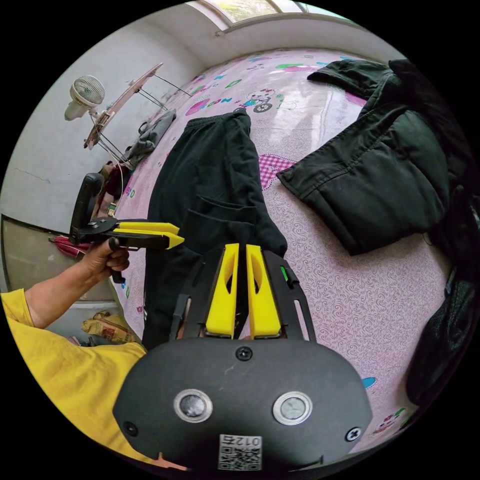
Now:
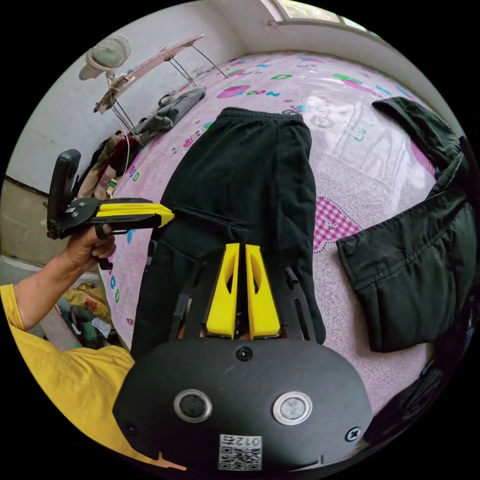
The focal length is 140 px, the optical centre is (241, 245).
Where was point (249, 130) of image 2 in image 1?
[207, 130]
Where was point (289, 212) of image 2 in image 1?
[238, 168]
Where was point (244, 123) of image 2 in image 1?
[203, 127]
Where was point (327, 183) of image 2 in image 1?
[266, 145]
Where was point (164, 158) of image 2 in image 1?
[152, 171]
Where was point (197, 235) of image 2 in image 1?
[181, 206]
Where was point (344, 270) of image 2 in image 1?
[289, 191]
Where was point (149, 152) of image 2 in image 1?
[140, 172]
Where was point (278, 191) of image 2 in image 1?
[229, 159]
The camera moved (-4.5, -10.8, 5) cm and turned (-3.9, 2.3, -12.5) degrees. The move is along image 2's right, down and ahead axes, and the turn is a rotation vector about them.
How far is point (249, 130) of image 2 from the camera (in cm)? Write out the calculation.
Match in image 1: (207, 130)
Lens distortion: too large to triangulate
Estimated depth ≈ 20.0 cm
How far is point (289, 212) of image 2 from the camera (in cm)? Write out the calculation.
Match in image 1: (238, 168)
Lens distortion: too large to triangulate
Estimated depth ≈ 16.8 cm
